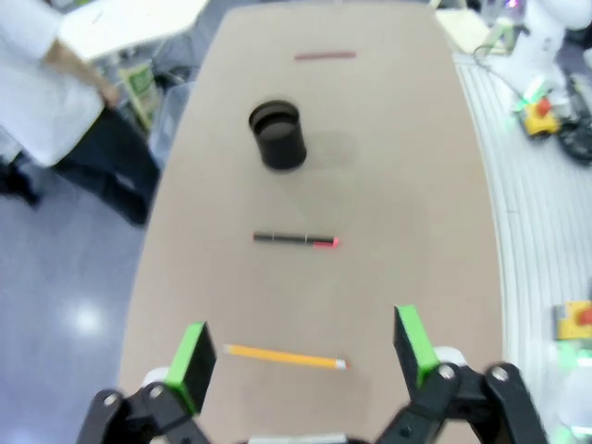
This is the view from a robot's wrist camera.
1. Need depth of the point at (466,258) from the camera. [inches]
18.9
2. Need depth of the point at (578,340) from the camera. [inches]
18.9
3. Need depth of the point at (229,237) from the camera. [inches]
21.4
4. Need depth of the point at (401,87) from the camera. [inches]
24.9
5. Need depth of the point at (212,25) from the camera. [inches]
94.0
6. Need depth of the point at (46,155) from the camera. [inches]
34.1
